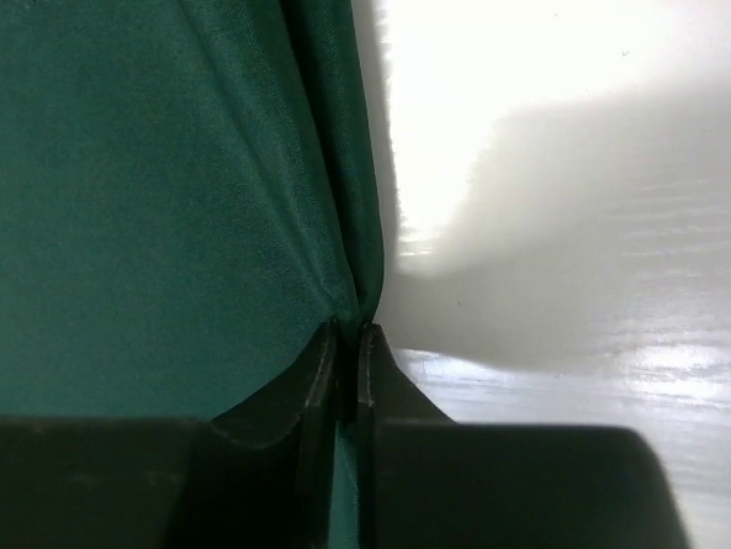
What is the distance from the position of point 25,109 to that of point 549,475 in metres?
0.200

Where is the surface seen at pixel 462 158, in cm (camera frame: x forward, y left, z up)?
(12.1, -2.5, 2.9)

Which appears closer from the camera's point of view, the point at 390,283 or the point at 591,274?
the point at 591,274

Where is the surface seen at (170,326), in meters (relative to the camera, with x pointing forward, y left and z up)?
(0.179, 0.072, -0.019)

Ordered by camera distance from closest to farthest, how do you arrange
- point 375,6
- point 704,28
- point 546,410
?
point 704,28
point 375,6
point 546,410

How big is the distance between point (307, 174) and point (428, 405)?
71 millimetres

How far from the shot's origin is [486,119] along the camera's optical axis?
0.116 metres

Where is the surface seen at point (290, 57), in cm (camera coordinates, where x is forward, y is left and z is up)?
(12.2, 1.9, 5.5)

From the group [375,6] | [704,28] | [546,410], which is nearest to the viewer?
[704,28]

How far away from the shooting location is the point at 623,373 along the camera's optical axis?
0.126 m

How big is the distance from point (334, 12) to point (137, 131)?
0.254ft

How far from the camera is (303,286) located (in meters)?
0.150

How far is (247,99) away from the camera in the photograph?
4.99 inches

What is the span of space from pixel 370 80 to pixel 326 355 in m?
0.070

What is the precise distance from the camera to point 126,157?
0.159m

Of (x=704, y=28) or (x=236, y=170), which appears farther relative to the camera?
(x=236, y=170)

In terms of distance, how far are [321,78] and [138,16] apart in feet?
0.207

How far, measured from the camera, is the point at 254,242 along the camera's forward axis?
15.2 cm

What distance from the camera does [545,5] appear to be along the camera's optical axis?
0.339 ft

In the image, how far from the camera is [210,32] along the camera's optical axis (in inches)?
4.91

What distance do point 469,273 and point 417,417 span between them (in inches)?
2.44

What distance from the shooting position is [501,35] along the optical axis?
0.109 m
